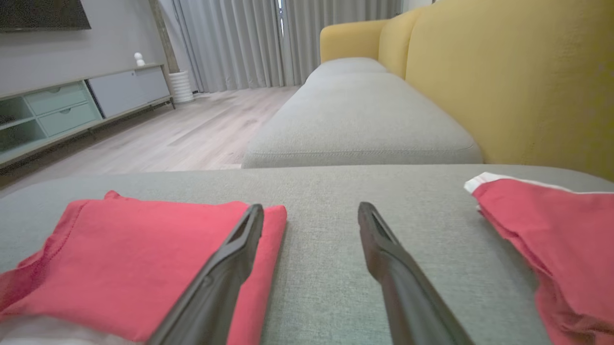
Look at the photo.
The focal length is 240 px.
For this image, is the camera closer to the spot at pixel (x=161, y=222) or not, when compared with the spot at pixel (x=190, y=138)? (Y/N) Y
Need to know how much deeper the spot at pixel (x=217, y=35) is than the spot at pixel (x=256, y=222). approximately 3.13m
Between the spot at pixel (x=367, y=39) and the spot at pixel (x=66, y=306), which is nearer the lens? the spot at pixel (x=66, y=306)
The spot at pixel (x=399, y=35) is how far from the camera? approximately 1.39m
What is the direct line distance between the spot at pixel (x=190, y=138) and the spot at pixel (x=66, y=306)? approximately 1.84m
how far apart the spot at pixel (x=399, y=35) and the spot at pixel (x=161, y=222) approximately 1.67m
